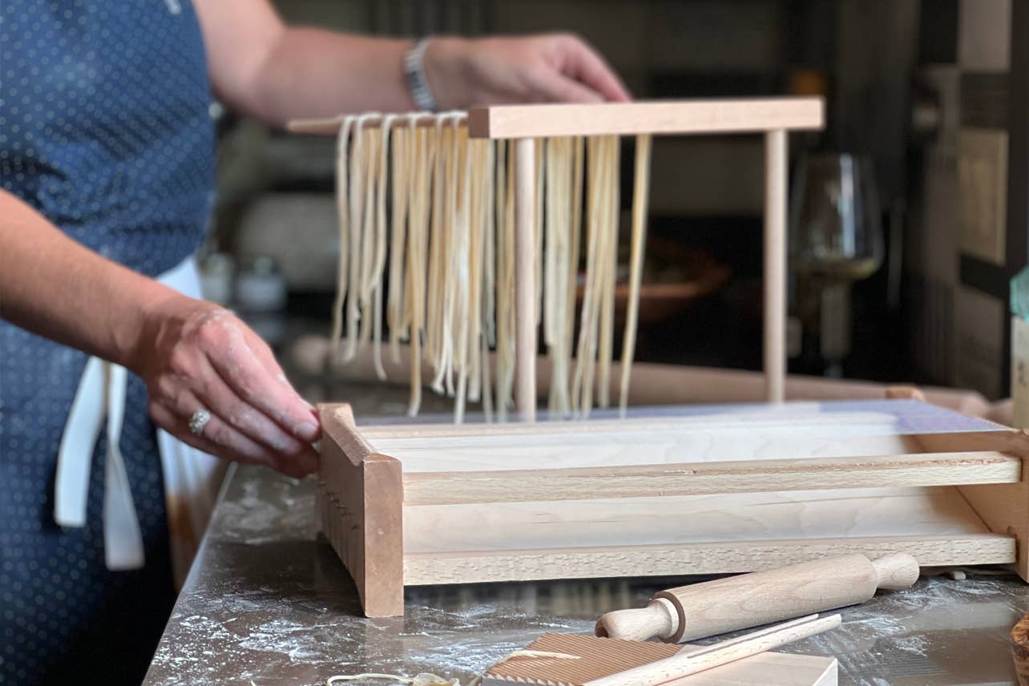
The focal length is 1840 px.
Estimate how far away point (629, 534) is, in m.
1.208
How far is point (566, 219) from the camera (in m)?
1.419
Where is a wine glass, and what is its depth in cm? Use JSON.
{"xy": [833, 245], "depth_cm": 190.2}
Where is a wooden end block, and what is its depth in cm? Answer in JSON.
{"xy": [363, 511], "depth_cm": 114.4}
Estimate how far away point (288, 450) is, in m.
1.281
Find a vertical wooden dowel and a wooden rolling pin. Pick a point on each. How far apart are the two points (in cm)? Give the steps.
Vertical wooden dowel: at (525, 278), depth ≈ 132.5 cm
Wooden rolling pin: at (760, 596), depth ≈ 113.1 cm
Difference across the image ≈ 24.8 cm
Depth difference = 132.5 − 113.1 = 19.4 cm
Distance = √(difference across the image² + depth difference²) = √(24.8² + 19.4²) = 31.5 cm
